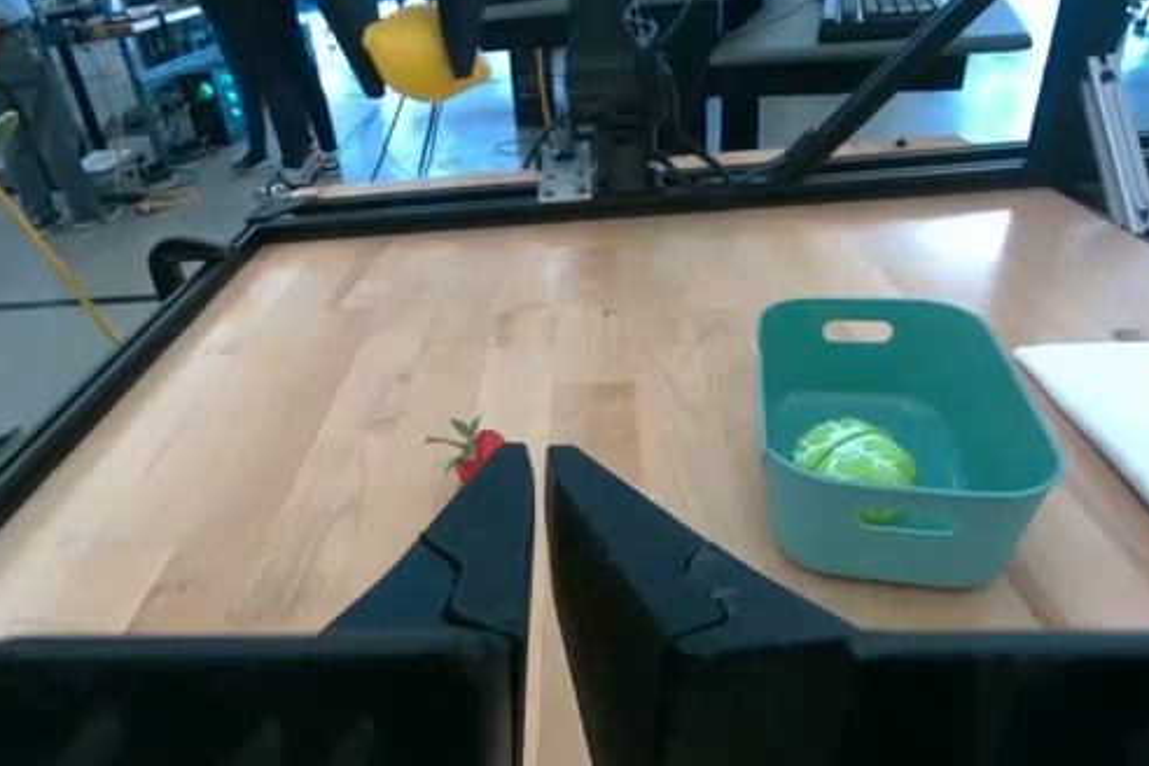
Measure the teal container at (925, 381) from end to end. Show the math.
Real size ≈ 12.6 cm
Edges: (764, 443), (1054, 443)
Size in pixels = 1054 − 764 = 290 px
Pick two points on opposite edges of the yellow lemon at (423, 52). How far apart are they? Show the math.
Real size ≈ 4.3 cm
Edges: (401, 11), (447, 97)
Size in pixels = √((447 − 401)² + (97 − 11)²) = 98 px
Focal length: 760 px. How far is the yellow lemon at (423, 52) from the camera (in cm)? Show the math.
Distance from the camera = focal length × real size ÷ size in pixels = 760 × 4.3 ÷ 98 = 33.3 cm
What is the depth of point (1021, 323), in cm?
46.1
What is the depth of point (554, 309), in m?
0.556
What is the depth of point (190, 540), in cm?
38.3
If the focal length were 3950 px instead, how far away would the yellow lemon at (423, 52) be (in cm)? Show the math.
Distance from the camera = focal length × real size ÷ size in pixels = 3950 × 4.3 ÷ 98 = 173.3 cm
